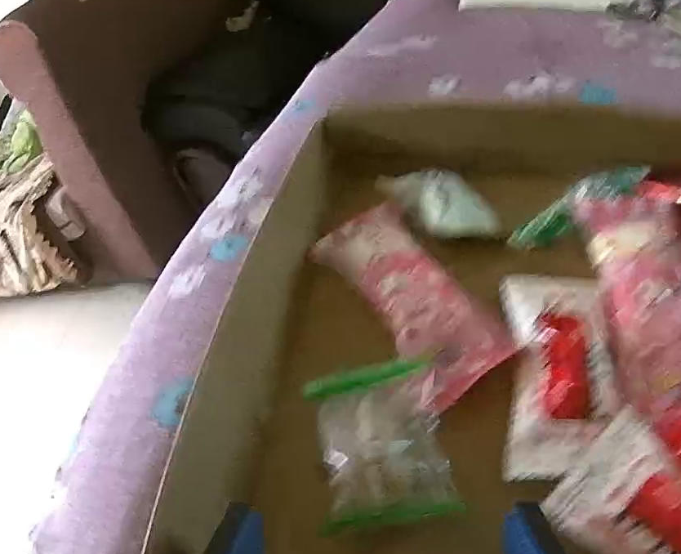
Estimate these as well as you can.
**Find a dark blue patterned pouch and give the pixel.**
dark blue patterned pouch not found

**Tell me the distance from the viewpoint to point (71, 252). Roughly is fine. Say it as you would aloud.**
one hundred thirty-nine centimetres

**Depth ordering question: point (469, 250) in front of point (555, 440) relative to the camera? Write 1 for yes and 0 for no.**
0

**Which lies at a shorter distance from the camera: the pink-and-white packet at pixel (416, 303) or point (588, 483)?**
point (588, 483)

